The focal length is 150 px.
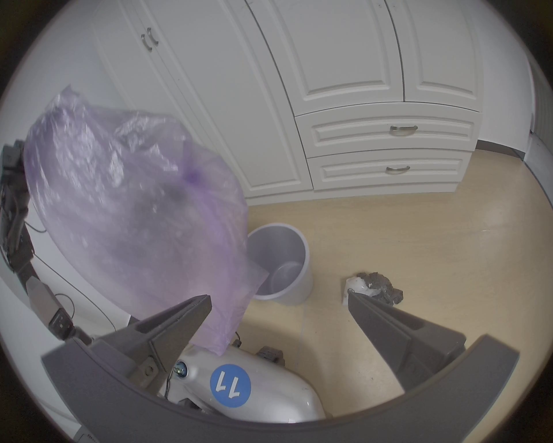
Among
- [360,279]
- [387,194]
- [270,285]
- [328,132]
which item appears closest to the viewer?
[360,279]

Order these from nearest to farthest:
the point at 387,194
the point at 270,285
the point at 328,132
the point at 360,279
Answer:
1. the point at 360,279
2. the point at 328,132
3. the point at 270,285
4. the point at 387,194

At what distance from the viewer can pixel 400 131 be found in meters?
0.396

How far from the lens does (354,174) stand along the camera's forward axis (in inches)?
24.28

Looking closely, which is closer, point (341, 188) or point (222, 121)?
point (222, 121)

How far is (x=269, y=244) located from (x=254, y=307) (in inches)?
10.70

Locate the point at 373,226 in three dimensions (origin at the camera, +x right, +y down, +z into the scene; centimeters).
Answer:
(42.2, 2.0, 58.4)

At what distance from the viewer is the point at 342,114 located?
0.425m

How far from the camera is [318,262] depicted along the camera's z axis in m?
0.583

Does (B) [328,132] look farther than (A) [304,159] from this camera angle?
No

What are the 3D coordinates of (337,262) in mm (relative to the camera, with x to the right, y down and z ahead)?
(237, 159, 552)

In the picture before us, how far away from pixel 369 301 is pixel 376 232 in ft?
2.016

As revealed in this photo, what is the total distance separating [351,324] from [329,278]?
7.24 inches

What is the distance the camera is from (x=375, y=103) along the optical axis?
361 millimetres

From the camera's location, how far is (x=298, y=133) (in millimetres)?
531

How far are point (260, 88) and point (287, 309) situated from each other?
0.798m

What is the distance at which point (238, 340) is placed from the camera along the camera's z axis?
15.92 inches

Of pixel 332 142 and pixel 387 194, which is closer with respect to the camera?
pixel 332 142

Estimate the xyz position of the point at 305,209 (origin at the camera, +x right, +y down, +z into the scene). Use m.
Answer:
(0.154, -0.067, 0.791)

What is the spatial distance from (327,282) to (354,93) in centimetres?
66.8

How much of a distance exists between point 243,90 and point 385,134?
1.786 ft

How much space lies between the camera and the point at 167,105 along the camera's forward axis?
19.05 inches

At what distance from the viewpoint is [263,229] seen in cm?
47.6
